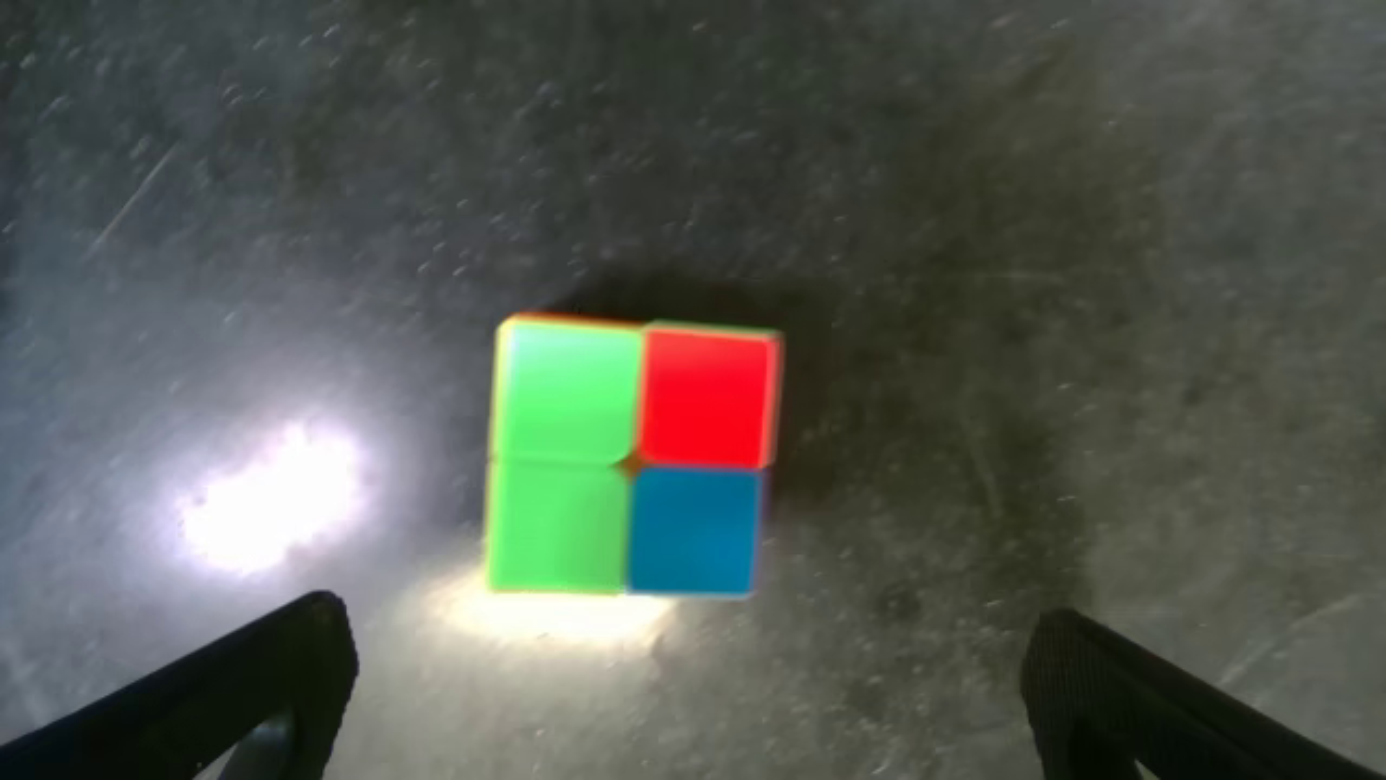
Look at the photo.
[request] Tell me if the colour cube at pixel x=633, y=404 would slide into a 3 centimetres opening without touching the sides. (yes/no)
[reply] no
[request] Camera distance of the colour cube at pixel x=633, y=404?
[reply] about 128 millimetres
